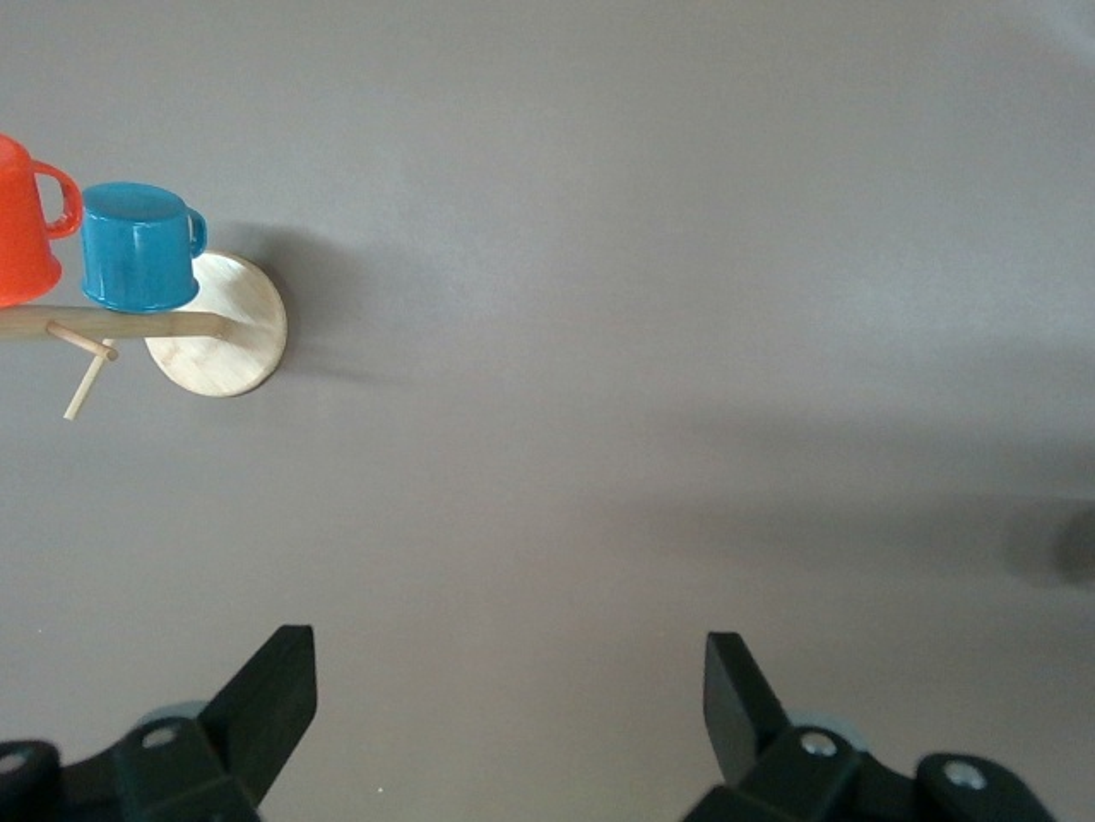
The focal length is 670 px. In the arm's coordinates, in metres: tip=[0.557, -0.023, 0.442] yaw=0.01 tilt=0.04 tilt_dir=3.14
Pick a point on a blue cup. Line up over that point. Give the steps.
Blue cup: pixel (142, 235)
Spot straight below the gripper: (560, 443)
Offset right in the picture: about -0.276 m
Offset up in the picture: about 0.168 m
Picture right, in the arm's axes = (cos(yaw), sin(yaw)) = (cos(0.01), sin(0.01)) = (1.000, 0.010)
Picture up, in the arm's axes = (-sin(yaw), cos(yaw)) = (-0.010, 1.000)
Move = offset right * picture right + offset up * picture up = -0.276 * (1.000, 0.010) + 0.168 * (-0.010, 1.000) = (-0.278, 0.165) m
New position = tip + move = (0.557, -0.023) + (-0.278, 0.165) = (0.279, 0.142) m
Distance to move = sqrt((-0.278)^2 + 0.165^2) = 0.323 m
Lined up to begin with (within 0.02 m)? 0.323 >= 0.02, so no
